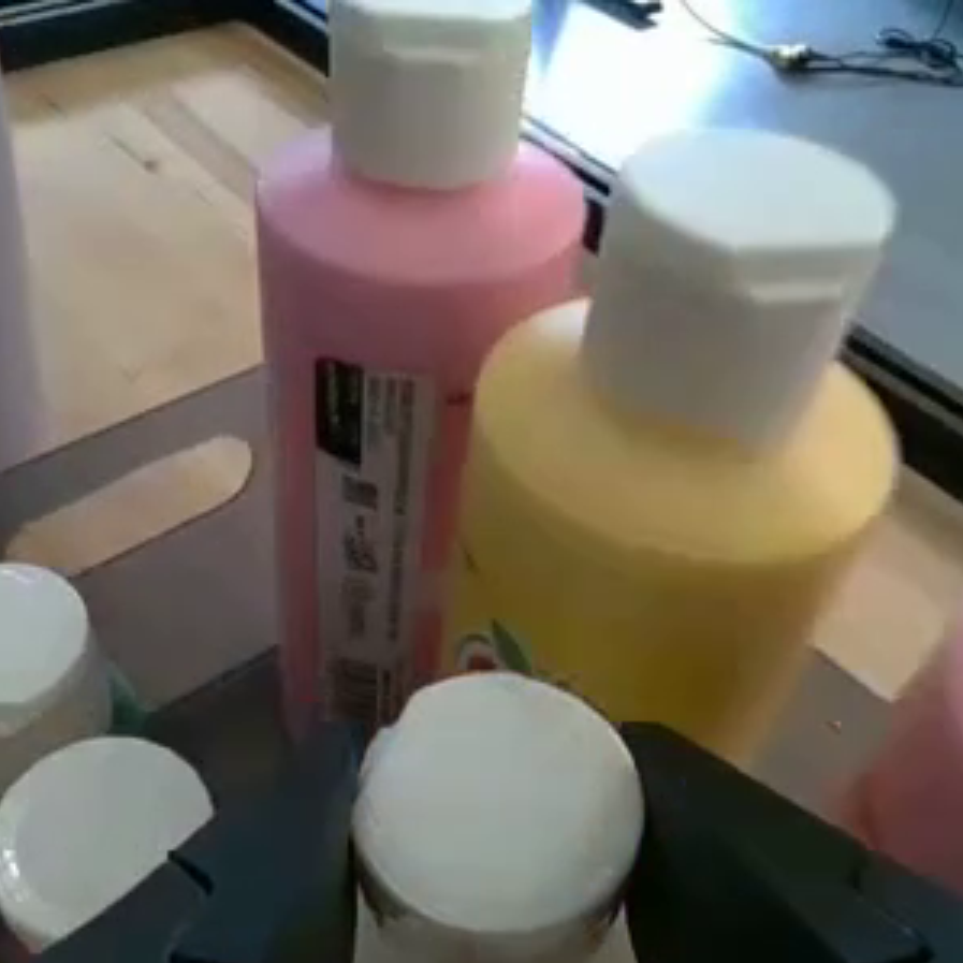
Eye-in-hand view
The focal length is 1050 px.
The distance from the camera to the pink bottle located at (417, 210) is 6in.
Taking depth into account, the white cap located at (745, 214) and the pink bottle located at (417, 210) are 2in apart.
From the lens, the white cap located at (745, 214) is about 4in away.
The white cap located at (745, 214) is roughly 1in across.
